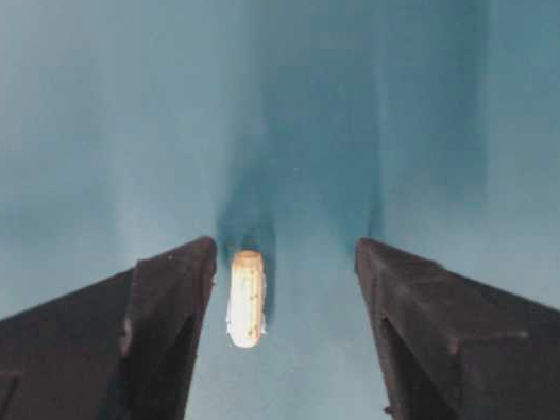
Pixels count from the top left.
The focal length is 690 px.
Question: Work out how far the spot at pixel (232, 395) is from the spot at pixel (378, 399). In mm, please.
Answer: approx. 38mm

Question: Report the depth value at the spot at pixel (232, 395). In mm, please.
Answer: approx. 178mm

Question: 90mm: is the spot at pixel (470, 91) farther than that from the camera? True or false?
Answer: true

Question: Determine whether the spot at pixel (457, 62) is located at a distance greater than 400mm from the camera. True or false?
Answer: false

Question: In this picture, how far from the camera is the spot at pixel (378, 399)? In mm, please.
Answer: approx. 177mm

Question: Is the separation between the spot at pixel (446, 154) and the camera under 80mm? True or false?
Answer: false

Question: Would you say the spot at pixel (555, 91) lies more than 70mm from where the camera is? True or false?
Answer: true

